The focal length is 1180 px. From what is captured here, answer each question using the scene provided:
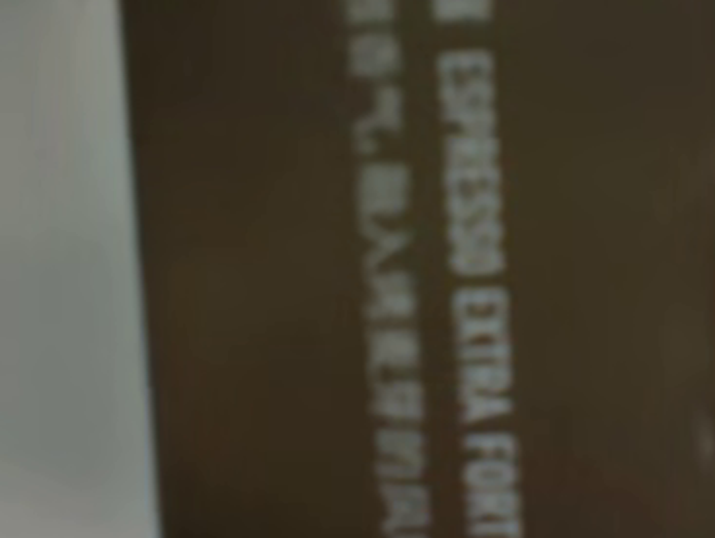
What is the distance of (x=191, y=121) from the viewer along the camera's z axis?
0.074m

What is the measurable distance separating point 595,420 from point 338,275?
0.018 m

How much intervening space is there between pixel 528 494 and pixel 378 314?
15 millimetres

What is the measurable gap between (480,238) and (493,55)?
0.45 inches

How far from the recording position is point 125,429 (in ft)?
0.873

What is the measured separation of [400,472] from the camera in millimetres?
75

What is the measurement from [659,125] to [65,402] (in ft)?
0.711

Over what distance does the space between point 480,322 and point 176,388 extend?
0.020 metres

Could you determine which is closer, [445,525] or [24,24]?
[445,525]

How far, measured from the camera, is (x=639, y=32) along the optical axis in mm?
72

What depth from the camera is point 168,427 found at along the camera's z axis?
0.076 metres

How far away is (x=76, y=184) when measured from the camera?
0.277 meters

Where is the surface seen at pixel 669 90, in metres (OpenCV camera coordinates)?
(0.019, -0.011, 0.072)

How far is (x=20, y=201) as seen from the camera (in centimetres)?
27.8

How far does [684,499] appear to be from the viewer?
74 millimetres

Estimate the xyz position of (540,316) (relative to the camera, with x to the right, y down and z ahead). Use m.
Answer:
(0.011, 0.003, 0.074)

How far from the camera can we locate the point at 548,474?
75 mm

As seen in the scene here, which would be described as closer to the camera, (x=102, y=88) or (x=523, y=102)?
(x=523, y=102)

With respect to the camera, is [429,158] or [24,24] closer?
[429,158]

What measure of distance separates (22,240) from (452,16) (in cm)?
22.0

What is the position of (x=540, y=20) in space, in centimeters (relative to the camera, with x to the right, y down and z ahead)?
(1.1, -1.5, 7.2)
